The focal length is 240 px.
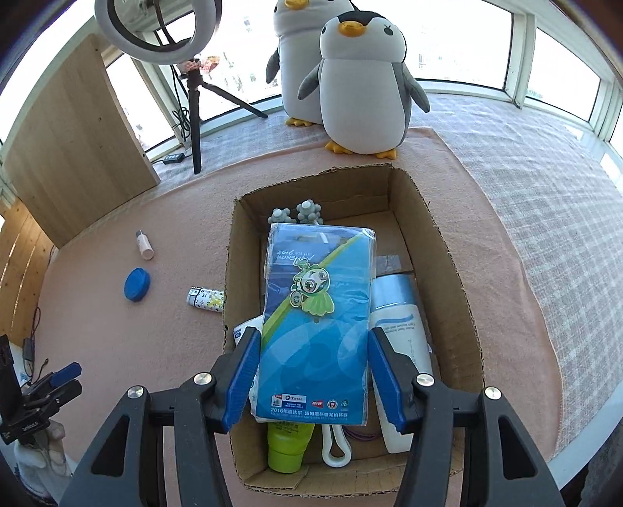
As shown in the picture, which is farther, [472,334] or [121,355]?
[121,355]

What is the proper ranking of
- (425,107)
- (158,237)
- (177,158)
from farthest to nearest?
(177,158)
(158,237)
(425,107)

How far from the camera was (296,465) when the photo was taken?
0.463 feet

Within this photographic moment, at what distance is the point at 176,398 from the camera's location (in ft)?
0.202

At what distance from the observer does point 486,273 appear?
0.206 meters

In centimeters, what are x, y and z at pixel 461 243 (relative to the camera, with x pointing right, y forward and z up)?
(16.3, 22.7, 3.0)

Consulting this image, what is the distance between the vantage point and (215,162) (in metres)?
0.391

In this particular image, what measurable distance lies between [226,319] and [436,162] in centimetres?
33.3

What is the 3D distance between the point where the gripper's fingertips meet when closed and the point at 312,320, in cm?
1.6

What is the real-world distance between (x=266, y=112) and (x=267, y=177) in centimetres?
23.8

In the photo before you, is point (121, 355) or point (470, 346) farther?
point (121, 355)

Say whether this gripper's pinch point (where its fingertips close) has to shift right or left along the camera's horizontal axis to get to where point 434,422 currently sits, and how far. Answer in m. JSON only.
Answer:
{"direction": "right", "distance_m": 0.034}

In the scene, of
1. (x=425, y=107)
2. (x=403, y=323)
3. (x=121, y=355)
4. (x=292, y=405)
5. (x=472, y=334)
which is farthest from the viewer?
(x=121, y=355)

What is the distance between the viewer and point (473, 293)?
0.201m

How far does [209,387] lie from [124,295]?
337 mm

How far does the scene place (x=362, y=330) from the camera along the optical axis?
0.116m

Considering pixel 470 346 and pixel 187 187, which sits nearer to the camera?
pixel 470 346

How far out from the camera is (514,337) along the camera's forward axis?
6.68 inches

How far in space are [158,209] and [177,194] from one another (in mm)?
47

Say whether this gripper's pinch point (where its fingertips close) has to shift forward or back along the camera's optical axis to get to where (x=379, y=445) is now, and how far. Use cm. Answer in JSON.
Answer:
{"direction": "forward", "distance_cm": 2.5}

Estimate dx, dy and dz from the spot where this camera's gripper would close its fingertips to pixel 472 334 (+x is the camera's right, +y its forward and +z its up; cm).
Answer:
(10.7, 0.3, -0.7)

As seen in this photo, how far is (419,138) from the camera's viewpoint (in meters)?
0.319

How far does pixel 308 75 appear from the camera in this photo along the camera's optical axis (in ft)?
0.843

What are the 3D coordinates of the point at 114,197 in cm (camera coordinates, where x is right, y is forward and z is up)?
(-46.4, 40.1, 17.0)

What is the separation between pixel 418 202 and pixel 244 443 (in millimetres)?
238

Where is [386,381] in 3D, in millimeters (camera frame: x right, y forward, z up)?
(28, 82, -42)

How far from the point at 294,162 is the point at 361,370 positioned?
0.312 metres
